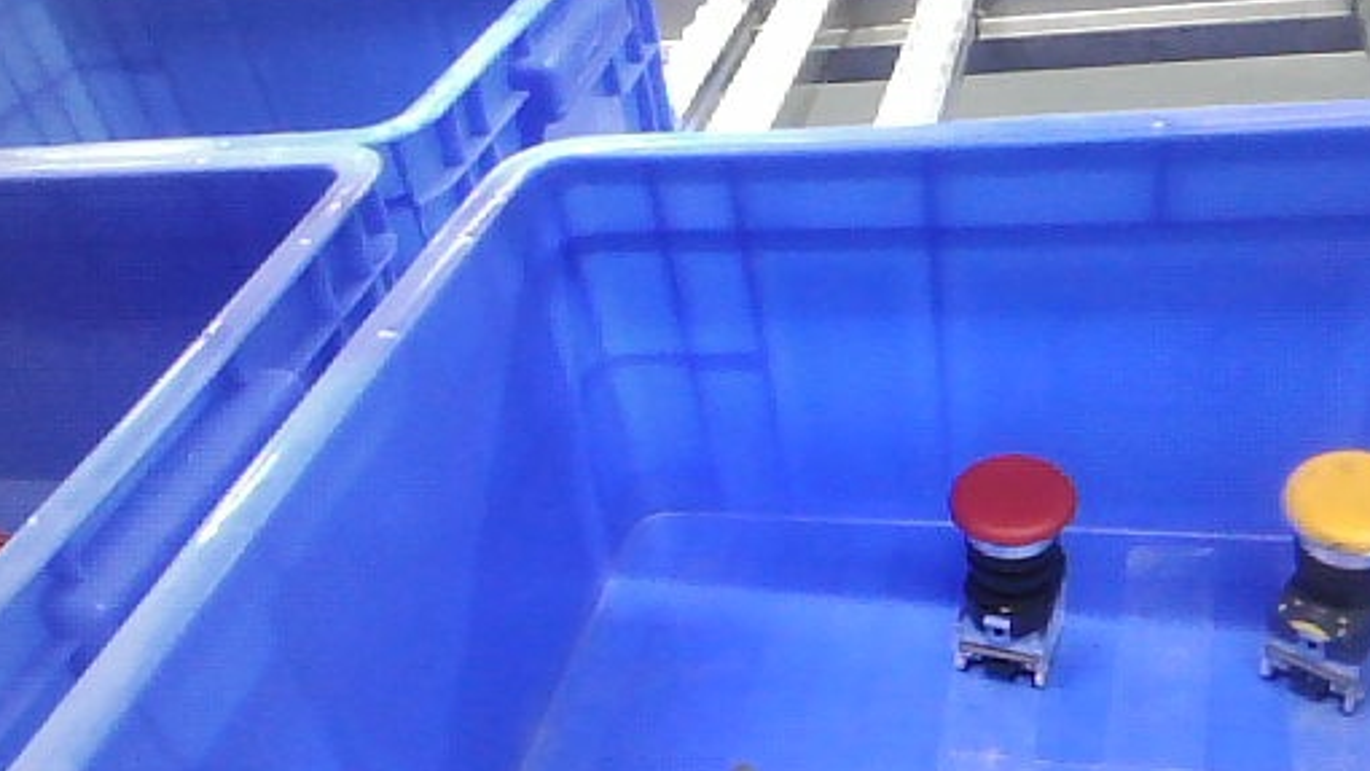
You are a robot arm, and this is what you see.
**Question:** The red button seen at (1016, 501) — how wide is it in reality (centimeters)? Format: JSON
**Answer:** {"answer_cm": 3.7}

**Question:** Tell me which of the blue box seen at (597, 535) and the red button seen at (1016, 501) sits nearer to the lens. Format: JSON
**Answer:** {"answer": "red button"}

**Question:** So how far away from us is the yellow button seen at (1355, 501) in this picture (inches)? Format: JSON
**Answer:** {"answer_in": 14.9}

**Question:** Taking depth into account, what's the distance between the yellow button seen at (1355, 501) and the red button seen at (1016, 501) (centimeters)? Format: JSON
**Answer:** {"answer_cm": 9.3}

